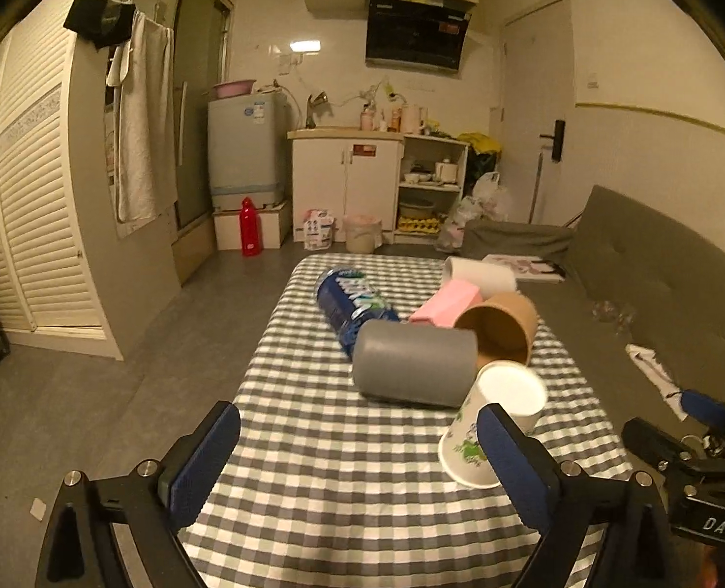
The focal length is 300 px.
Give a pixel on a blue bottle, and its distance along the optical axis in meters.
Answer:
[352, 304], 0.295 meters

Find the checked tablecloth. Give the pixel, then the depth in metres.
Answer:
(345, 500), 0.177 metres

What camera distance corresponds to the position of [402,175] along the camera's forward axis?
2.09 metres

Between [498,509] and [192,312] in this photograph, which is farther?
[192,312]

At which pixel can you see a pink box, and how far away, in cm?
[448,304], 32.8 cm

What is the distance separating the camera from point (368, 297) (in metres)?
0.30

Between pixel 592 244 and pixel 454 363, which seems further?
pixel 592 244

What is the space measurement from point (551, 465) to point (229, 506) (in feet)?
0.68

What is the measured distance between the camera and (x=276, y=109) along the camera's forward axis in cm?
164.6

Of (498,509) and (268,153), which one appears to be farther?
(268,153)

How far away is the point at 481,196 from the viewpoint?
2.01 meters

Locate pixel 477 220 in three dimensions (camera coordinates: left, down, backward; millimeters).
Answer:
(-493, -321, -1211)

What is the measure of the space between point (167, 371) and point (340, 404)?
992 mm

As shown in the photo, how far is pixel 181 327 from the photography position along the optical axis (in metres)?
1.18

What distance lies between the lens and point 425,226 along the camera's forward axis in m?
2.16

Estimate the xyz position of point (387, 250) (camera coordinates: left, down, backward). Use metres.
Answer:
(-0.172, -0.296, -2.047)

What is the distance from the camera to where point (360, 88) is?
6.399 ft

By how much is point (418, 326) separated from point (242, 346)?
100.4 cm

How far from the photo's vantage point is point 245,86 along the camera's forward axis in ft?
5.20

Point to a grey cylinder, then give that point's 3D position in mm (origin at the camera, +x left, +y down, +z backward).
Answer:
(413, 370), at (-42, 62, -238)

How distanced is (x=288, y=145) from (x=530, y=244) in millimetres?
1668
